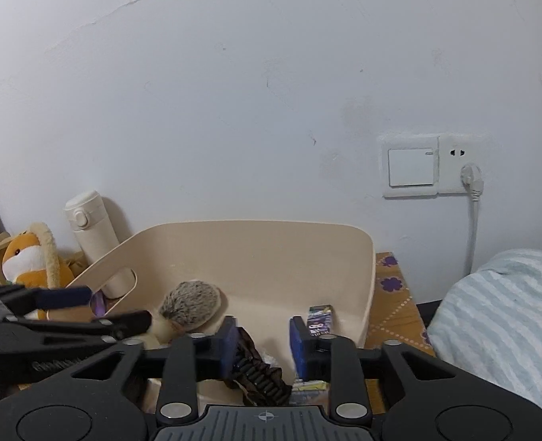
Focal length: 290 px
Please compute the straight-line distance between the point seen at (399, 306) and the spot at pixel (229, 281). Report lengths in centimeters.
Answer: 22.2
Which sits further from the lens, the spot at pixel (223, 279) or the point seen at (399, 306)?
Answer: spot at pixel (223, 279)
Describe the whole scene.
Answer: A black gripper reaches in from the bottom of the view, in front of an open cream-coloured bin holding a few items, including a rounded grey-brown object and something black. Behind it is a plain pale wall with a switch and a socket. An orange and white plush toy and a white cylinder are on the left, and a striped pale fabric item is on the right.
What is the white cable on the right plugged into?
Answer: It is plugged into the wall socket next to the light switch.
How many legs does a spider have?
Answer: Eight legs.
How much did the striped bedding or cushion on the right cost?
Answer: Can't tell from the photo.
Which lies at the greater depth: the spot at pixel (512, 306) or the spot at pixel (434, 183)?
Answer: spot at pixel (434, 183)
